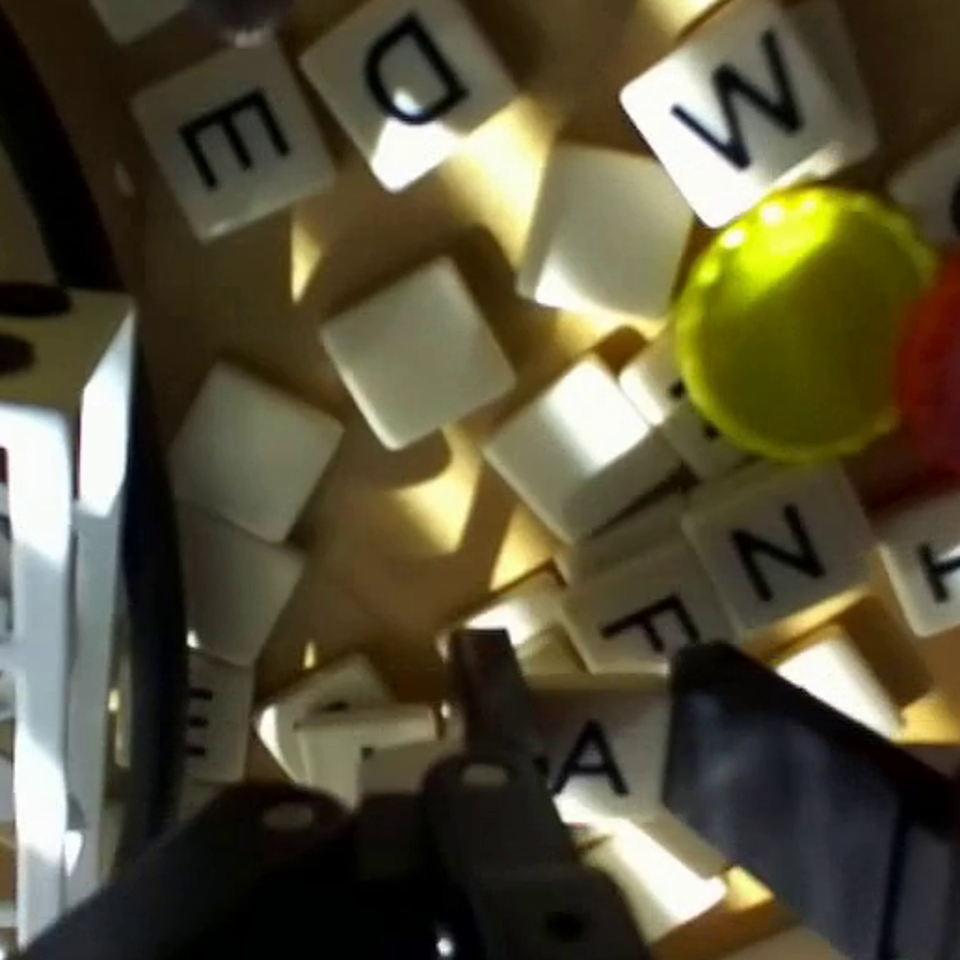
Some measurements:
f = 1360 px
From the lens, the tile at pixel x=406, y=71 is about 15.7 cm away.
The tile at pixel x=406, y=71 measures 1.9 cm across.
